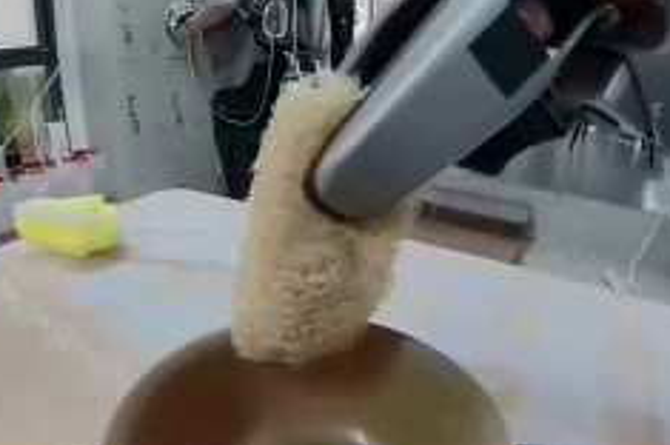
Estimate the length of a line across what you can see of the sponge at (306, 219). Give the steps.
Actual size ≈ 5.2 cm
Edges: (245, 206), (401, 240)
Apparent size = √((401 - 245)² + (240 - 206)²) = 160 px
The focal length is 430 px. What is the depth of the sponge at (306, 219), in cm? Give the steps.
Depth = focal length × actual size / apparent size = 430 × 5.2 / 160 = 14.0 cm
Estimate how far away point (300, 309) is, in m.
0.137
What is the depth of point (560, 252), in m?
2.195
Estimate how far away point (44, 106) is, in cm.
225.6
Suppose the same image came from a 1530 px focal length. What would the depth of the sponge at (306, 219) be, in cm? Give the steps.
Depth = focal length × actual size / apparent size = 1530 × 5.2 / 160 = 49.7 cm
